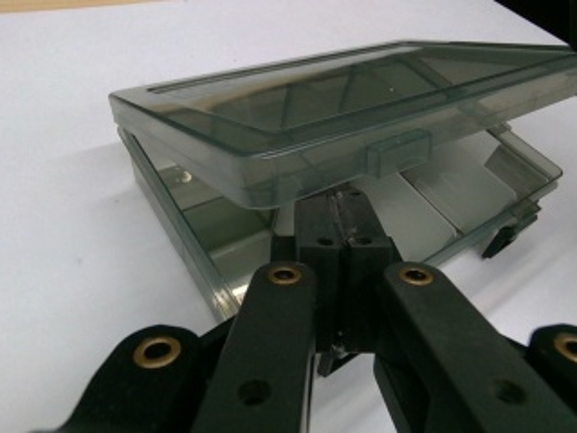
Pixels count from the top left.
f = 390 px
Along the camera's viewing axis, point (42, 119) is 9.0 in out.
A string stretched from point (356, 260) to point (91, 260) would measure 5.6 in.
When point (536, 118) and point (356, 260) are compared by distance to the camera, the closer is point (356, 260).
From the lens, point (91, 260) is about 7.0 in away.
